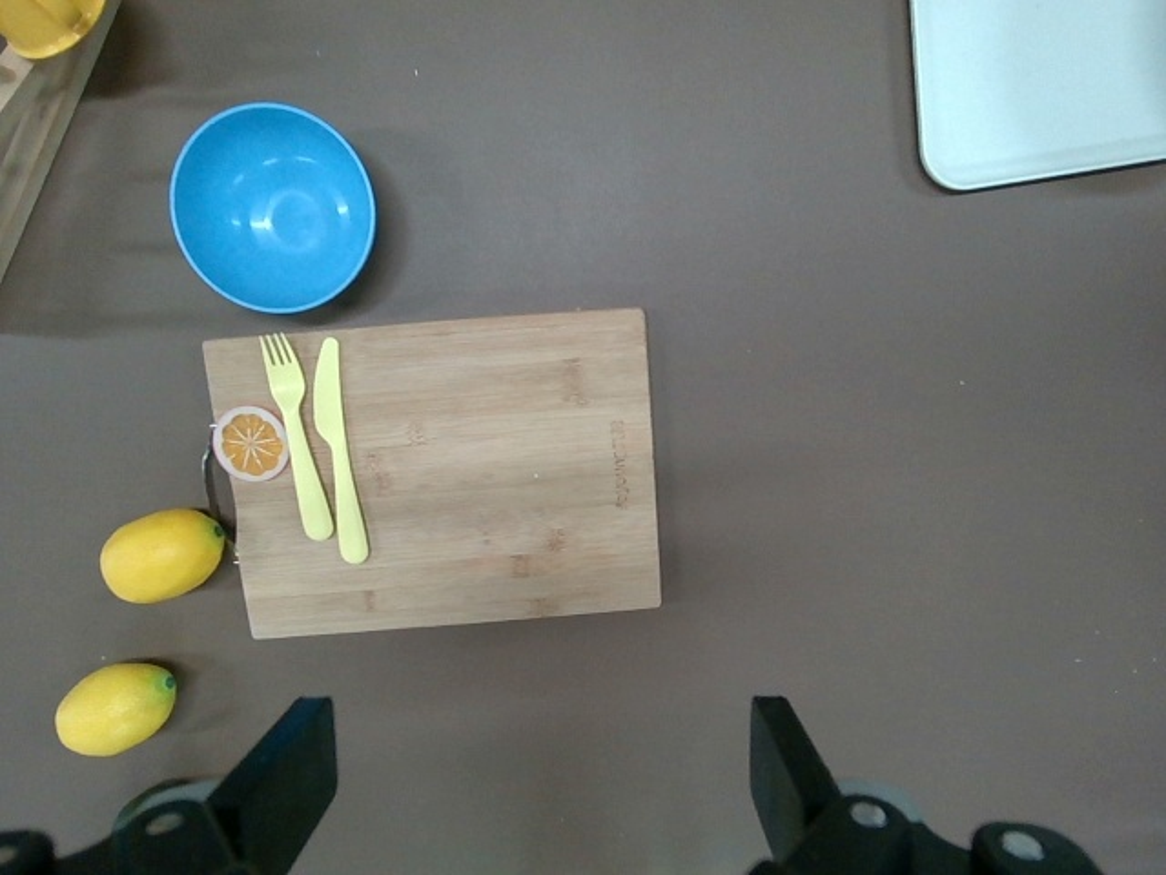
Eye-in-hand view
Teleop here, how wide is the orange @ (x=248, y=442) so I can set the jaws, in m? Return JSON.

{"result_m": 0.05}

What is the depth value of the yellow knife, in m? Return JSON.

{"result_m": 0.52}

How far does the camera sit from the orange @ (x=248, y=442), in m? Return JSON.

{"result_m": 0.53}

